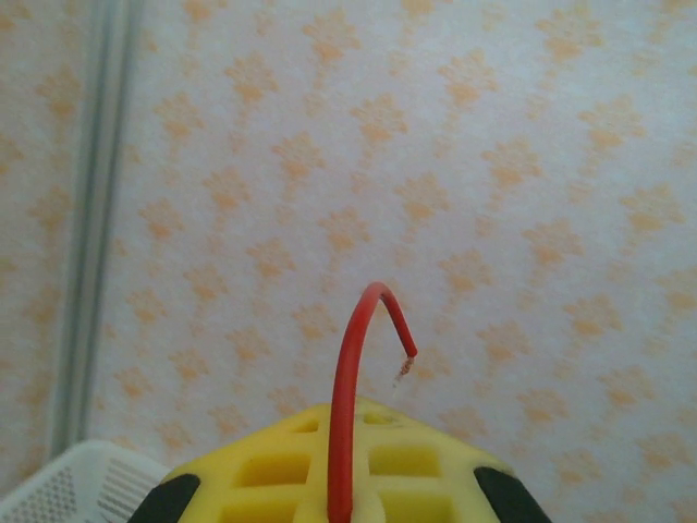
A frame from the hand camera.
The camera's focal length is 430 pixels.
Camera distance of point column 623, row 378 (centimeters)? 47.1 cm
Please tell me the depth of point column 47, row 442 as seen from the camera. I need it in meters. 0.598 m
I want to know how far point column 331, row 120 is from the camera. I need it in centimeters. 45.1 cm
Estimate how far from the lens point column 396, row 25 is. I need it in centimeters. 41.5 cm
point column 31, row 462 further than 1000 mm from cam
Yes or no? no
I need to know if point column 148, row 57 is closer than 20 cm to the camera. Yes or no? no
